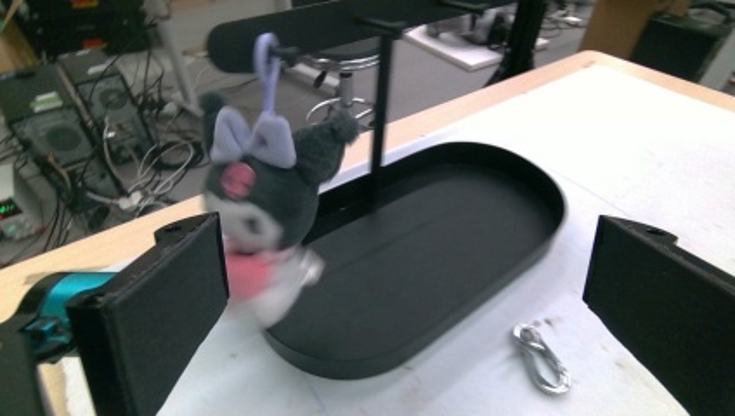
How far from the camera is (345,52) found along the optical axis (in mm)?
1143

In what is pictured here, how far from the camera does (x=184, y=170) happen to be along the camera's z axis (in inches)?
56.21

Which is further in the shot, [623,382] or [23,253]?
[23,253]

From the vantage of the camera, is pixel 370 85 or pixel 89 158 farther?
pixel 370 85

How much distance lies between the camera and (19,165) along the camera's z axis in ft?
4.199

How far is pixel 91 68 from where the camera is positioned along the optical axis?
1297 mm

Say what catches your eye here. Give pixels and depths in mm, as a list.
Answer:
- stand bar (347, 26): 224 mm
- plush toy (264, 195): 193 mm

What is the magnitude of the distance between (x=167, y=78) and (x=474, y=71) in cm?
162.5

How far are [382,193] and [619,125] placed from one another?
34.4 centimetres

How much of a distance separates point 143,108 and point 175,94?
6.16 inches

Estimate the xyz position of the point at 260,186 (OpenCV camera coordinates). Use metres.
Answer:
(-0.055, -0.011, 0.193)

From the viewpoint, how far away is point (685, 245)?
339mm

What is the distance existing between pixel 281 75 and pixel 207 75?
1.337ft

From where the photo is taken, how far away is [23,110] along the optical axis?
1060mm

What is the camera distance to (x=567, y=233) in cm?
34.8

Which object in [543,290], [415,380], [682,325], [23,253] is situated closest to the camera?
[682,325]

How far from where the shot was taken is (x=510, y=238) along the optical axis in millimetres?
341

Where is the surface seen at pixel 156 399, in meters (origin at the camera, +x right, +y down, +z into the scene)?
(-0.035, 0.032, 0.061)
